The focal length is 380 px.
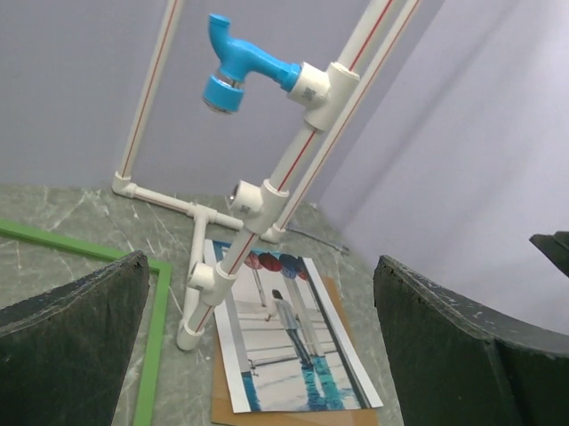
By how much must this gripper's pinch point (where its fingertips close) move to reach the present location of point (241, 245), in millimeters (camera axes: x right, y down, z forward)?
(-46, 22, 333)

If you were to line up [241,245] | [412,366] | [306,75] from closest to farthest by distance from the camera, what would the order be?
[412,366], [306,75], [241,245]

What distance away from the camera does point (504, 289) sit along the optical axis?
0.886 m

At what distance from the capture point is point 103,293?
10.7 centimetres

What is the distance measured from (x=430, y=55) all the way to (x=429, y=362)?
110.0 centimetres

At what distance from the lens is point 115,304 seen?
0.376 ft

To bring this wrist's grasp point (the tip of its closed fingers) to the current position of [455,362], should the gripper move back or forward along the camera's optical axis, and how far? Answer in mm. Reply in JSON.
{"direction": "back", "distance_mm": 66}

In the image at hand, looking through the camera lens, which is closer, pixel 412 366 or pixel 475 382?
pixel 475 382

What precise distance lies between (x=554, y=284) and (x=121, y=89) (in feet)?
3.179

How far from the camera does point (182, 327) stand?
0.589 metres

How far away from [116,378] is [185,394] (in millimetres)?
489

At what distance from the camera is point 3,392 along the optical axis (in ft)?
0.223

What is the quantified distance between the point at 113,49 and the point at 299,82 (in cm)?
46.4

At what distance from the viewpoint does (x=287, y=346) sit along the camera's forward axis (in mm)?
710

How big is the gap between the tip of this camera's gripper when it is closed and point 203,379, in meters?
0.507

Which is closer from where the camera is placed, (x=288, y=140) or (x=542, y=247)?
(x=542, y=247)

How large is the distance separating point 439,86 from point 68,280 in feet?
3.164

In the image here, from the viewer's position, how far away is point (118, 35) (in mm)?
658

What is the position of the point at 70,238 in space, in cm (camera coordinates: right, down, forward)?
(-37.9, 4.5, 66.7)

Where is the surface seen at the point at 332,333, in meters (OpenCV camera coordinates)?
(0.098, 0.251, 0.799)

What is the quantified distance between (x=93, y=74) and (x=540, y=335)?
0.767 meters

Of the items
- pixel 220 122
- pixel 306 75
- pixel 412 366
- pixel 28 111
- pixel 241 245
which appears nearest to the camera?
pixel 412 366

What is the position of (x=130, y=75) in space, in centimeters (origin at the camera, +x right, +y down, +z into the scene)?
(-28.9, -25.7, 71.0)

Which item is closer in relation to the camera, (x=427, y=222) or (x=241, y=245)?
(x=241, y=245)

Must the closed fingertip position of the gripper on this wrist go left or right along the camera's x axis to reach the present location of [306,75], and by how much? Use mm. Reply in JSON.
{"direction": "right", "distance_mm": 30}

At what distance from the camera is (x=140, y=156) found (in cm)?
84.0

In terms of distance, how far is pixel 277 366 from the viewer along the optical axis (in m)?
0.661
